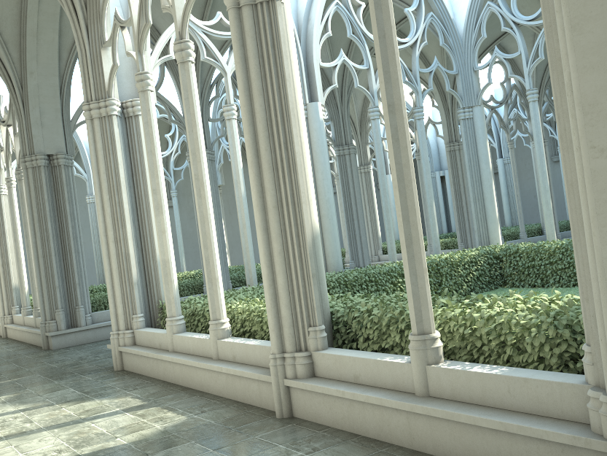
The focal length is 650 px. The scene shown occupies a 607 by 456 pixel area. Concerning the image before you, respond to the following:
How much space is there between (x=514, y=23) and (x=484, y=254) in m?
4.90

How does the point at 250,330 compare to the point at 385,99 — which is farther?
the point at 250,330

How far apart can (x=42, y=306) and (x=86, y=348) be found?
1.54 metres

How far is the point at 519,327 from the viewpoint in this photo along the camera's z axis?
455 cm

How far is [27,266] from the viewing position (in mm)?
25301

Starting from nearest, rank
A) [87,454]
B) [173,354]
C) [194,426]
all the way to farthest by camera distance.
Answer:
1. [87,454]
2. [194,426]
3. [173,354]

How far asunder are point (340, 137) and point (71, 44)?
7.73 metres

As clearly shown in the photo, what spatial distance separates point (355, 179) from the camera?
60.2 feet

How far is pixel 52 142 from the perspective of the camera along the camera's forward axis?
1373cm

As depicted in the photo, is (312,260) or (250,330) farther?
(250,330)

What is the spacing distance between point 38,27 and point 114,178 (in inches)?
214

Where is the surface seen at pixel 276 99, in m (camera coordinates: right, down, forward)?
(-0.25, -1.18, 5.95)

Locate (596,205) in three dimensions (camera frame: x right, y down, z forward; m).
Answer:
(1.48, -0.11, 3.27)

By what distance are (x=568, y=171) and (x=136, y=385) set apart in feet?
21.1

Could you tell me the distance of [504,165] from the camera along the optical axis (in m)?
29.7

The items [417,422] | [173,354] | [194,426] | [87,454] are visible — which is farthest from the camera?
[173,354]

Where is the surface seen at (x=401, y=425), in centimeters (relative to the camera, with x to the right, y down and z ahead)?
(72, 145, 474)

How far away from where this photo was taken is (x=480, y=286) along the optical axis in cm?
1296

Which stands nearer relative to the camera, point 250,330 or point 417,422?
point 417,422

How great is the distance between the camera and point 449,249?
22588 mm

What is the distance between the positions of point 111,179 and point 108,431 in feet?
14.8

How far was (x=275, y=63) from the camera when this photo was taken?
595 cm

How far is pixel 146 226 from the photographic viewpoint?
32.6 ft
